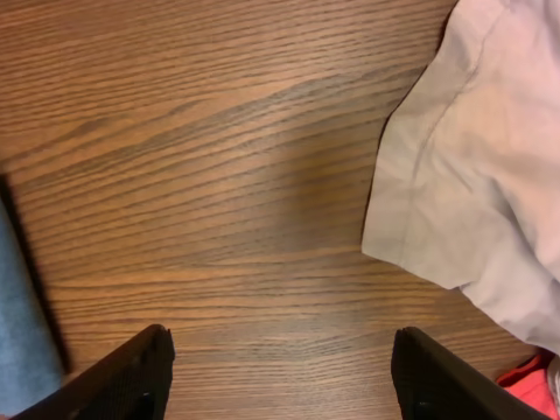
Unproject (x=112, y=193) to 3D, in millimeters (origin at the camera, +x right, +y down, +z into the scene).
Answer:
(-126, -13, 285)

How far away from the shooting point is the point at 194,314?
302mm

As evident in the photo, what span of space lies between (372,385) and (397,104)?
217mm

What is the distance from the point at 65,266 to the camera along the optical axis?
0.992ft

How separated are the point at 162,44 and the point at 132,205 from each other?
118 millimetres

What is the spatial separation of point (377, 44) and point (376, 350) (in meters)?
0.22

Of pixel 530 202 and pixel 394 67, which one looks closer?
pixel 530 202

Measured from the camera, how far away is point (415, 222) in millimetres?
258

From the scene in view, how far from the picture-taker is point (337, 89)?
0.837 feet

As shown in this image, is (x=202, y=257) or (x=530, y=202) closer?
(x=530, y=202)

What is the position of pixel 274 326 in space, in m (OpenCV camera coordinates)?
(-0.004, 0.091, 0.298)

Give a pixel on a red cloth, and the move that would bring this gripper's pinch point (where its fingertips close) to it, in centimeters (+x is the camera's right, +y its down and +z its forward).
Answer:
(524, 379), offset (18.1, 9.2, 18.3)

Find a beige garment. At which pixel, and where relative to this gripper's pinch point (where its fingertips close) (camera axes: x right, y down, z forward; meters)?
[541, 140], offset (0.164, -0.078, 0.139)

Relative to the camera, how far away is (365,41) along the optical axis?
0.25m

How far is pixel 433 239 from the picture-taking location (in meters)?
0.26

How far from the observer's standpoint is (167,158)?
0.905 feet

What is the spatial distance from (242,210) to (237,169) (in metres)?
0.03

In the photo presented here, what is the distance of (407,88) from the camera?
0.823ft

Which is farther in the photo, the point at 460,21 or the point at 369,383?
the point at 369,383
